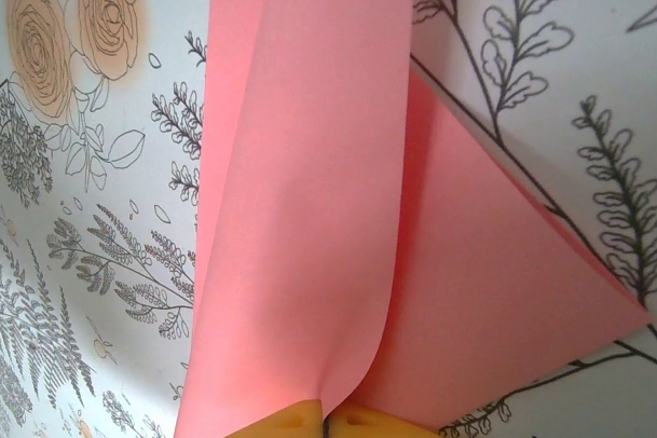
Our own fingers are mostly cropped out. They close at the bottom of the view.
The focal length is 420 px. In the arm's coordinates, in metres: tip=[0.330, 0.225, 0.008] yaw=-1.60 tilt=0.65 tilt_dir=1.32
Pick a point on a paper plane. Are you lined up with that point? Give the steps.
Paper plane: pixel (297, 216)
Where the gripper would land, going straight down: (328, 417)
Offset right in the image ≈ 0.002 m
Offset up in the image ≈ 0.047 m
Image right, in the arm's axes = (cos(yaw), sin(yaw)) = (cos(-1.60), sin(-1.60)) = (-0.029, -1.000)
Image up, in the arm's axes = (-sin(yaw), cos(yaw)) = (1.000, -0.029)
Move = offset right * image right + offset up * image up = 0.002 * (-0.029, -1.000) + 0.047 * (1.000, -0.029) = (0.047, -0.003) m
New position = tip + move = (0.330, 0.225) + (0.047, -0.003) = (0.377, 0.222) m
Length of the move = sqrt(0.047^2 + (-0.003)^2) = 0.047 m
Lined up (within 0.02 m)? 0.047 >= 0.02, so no
